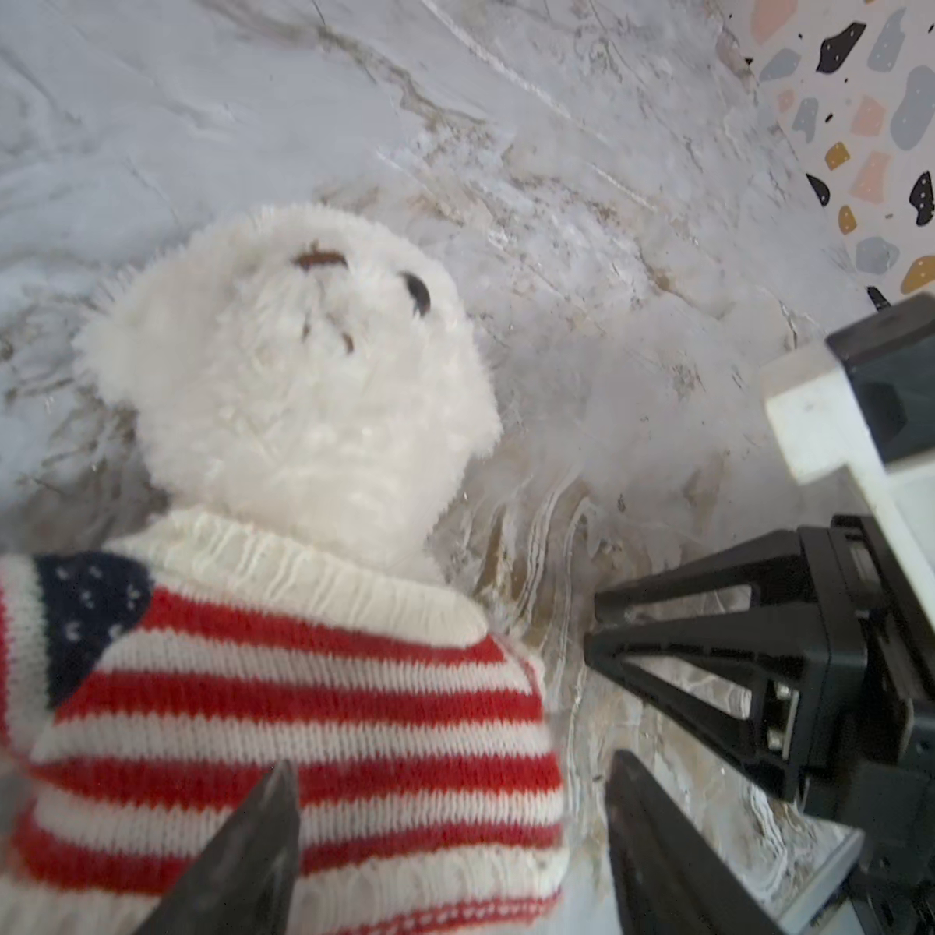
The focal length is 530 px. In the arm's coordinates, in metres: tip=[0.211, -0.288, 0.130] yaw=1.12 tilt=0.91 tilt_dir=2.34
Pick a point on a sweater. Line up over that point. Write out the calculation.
Sweater: pixel (280, 688)
Going straight down, the gripper lands at: (384, 775)
Offset right in the picture: about -0.026 m
Offset up in the picture: about 0.019 m
Picture right, in the arm's axes = (cos(yaw), sin(yaw)) = (cos(1.12), sin(1.12)) = (0.436, 0.900)
Picture up, in the arm's axes = (-sin(yaw), cos(yaw)) = (-0.900, 0.436)
Move = offset right * picture right + offset up * picture up = -0.026 * (0.436, 0.900) + 0.019 * (-0.900, 0.436) = (-0.028, -0.015) m
New position = tip + move = (0.211, -0.288) + (-0.028, -0.015) = (0.183, -0.303) m
Length of the move = sqrt((-0.028)^2 + (-0.015)^2) = 0.032 m
Lined up before the move (within 0.02 m)? 0.032 >= 0.02, so no
